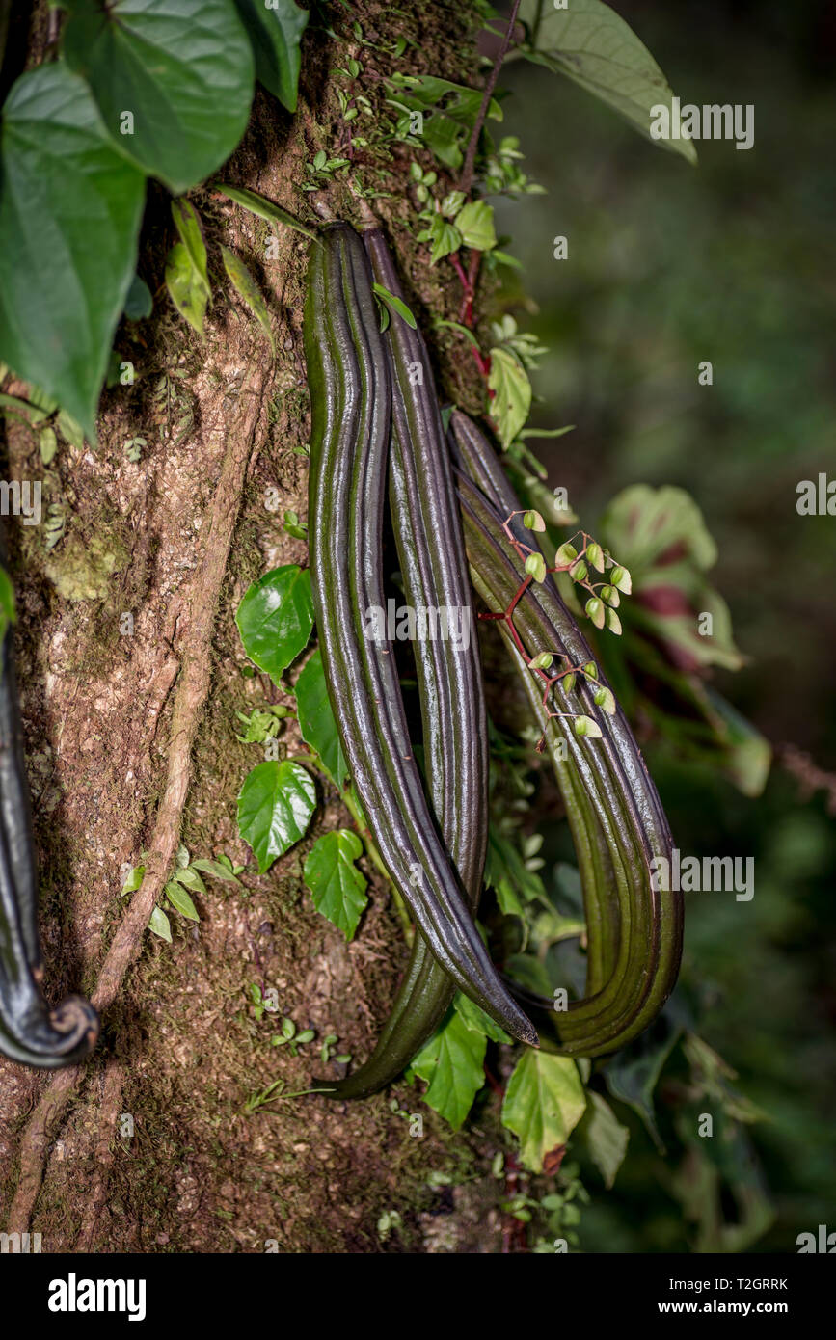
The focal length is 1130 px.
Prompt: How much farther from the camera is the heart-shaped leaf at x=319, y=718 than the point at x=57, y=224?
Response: It's 0.106 meters farther away.

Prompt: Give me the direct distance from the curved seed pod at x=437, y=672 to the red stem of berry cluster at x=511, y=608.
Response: I'd say 0.040 meters.

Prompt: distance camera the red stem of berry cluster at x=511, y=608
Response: Roughly 0.424 meters from the viewpoint.

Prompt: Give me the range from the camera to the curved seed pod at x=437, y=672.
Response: Somewhere near 0.408 meters.

